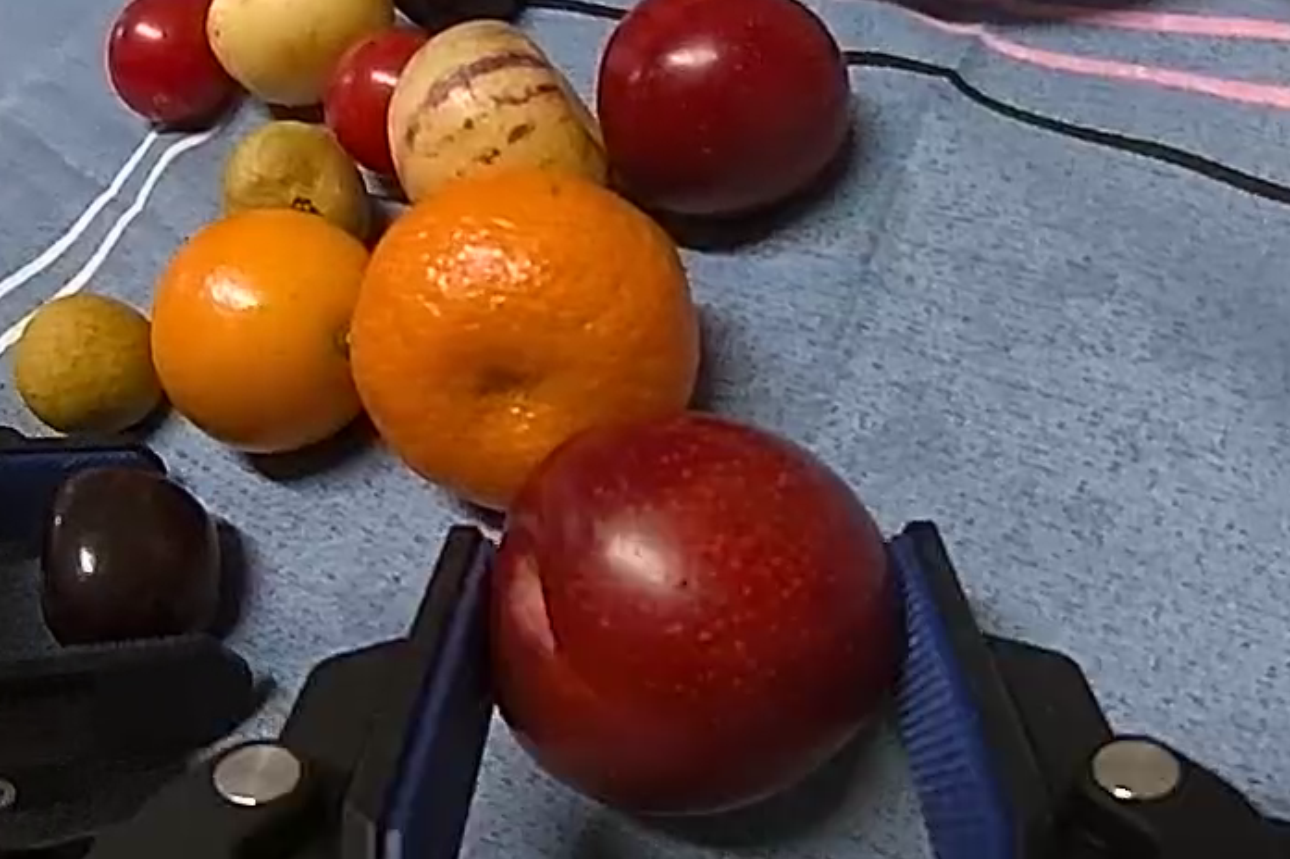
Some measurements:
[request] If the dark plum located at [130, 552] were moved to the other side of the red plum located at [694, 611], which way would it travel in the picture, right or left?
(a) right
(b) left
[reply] a
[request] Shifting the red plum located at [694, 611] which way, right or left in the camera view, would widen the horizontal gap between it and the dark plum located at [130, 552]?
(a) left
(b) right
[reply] b
